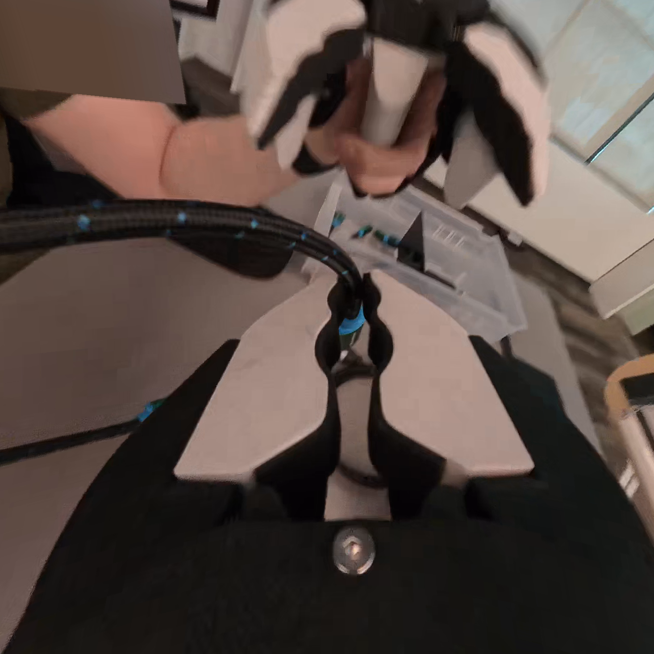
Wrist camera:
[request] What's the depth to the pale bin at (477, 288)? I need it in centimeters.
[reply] 58.2
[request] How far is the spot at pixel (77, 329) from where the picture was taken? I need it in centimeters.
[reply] 32.8
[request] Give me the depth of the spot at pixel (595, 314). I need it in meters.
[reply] 2.823
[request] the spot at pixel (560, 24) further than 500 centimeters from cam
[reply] no
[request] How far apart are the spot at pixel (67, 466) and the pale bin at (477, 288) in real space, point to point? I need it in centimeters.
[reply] 55.5
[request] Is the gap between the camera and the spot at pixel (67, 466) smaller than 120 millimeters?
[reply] no
